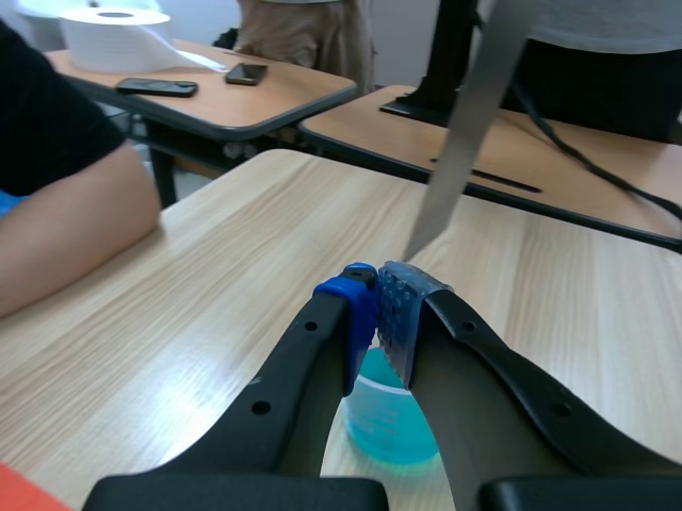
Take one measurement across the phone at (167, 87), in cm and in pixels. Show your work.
Real span ~ 16.3 cm
Opposite edges: (116, 84), (197, 90)
Apparent span = sqrt((197 - 116)**2 + (90 - 84)**2) = 81 px
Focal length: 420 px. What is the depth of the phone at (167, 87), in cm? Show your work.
Distance = focal length * real span / apparent span = 420 * 16.3 / 81 = 84.5 cm
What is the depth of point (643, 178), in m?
0.698
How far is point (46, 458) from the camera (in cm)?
26.2
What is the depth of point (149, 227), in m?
0.459
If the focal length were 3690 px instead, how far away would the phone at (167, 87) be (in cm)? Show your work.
Distance = focal length * real span / apparent span = 3690 * 16.3 / 81 = 742.6 cm
